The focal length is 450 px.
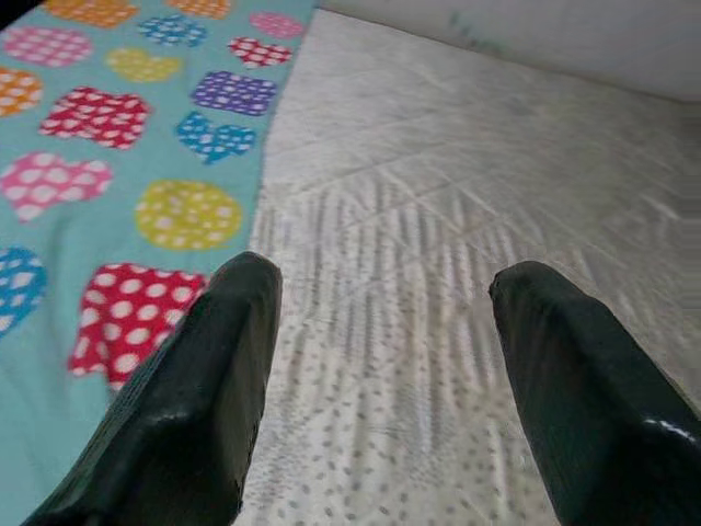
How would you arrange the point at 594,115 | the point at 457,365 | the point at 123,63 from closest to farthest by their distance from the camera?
1. the point at 457,365
2. the point at 123,63
3. the point at 594,115

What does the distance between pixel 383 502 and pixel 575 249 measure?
52.7 cm

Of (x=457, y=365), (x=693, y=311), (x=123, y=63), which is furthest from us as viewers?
(x=123, y=63)

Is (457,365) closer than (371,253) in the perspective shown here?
Yes

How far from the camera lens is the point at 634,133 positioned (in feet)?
3.66

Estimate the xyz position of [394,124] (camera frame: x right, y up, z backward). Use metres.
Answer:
(0.083, 0.261, -0.868)

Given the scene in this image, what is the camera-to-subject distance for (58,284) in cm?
46.6

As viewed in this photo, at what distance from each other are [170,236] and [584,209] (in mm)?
717

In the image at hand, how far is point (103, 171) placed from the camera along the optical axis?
0.60 metres

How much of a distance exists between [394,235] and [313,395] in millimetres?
280

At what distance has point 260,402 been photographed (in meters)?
0.08

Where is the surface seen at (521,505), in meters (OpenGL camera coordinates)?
(0.165, -0.244, -0.428)

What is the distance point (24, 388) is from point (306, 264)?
316 mm

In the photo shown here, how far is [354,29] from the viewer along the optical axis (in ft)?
3.77

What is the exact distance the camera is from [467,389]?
50.3 cm

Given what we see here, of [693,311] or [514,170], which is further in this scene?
[514,170]

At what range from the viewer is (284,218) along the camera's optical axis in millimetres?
624

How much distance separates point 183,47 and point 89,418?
745 millimetres

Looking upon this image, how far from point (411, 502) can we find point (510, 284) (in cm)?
38.7

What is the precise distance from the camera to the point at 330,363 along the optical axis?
489 millimetres

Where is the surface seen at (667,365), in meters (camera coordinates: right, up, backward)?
(0.431, -0.149, -0.600)

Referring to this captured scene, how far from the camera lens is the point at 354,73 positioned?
977 millimetres

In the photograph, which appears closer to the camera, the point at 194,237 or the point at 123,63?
the point at 194,237
